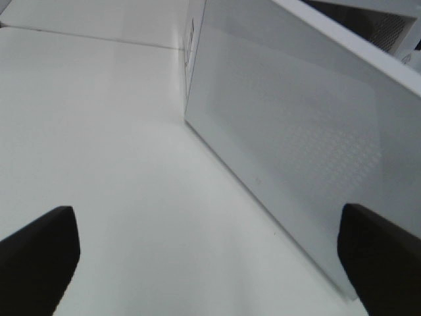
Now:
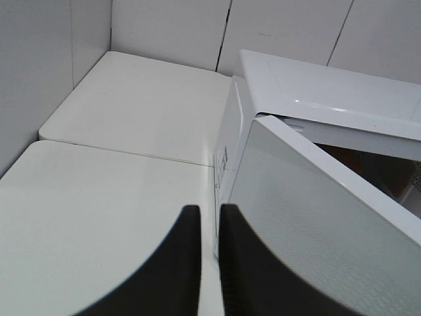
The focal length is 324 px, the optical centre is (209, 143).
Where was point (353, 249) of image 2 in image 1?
[298, 73]
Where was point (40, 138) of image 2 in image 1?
[2, 25]
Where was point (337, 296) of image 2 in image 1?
[285, 121]
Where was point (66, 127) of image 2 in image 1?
[27, 14]
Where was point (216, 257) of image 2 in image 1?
[187, 123]
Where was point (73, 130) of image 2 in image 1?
[35, 17]
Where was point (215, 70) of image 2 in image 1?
out of view
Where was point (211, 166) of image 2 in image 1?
[181, 49]
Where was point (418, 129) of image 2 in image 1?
out of view
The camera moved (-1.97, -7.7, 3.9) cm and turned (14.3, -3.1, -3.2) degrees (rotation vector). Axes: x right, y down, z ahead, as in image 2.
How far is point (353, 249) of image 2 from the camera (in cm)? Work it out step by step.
Match in image 1: (298, 73)
Lens distortion: small
With the camera's turn undone = (298, 73) rotated by (-14.3, 3.1, 3.2) degrees = (317, 160)
Parallax in y = 160 - 249 = -89 px
Pixels from centre = 160 - 143 = 17 px
Depth = (focal length · move down - pixels from centre · move ahead) / parallax = (324 · (-7.7) - 17 · 3.9) / (-89) = (-2494.8 - 66.3) / (-89) = -2561.1 / (-89) = 28.8 cm
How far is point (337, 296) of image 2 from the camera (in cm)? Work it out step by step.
Match in image 1: (285, 121)
Lens distortion: small
With the camera's turn undone = (285, 121) rotated by (-14.3, 3.1, 3.2) degrees = (304, 208)
Parallax in y = 208 - 296 = -88 px
Pixels from centre = 208 - 143 = 65 px
Depth = (focal length · move down - pixels from centre · move ahead) / parallax = (324 · (-7.7) - 65 · 3.9) / (-88) = (-2494.8 - 253.5) / (-88) = -2748.3 / (-88) = 31.2 cm
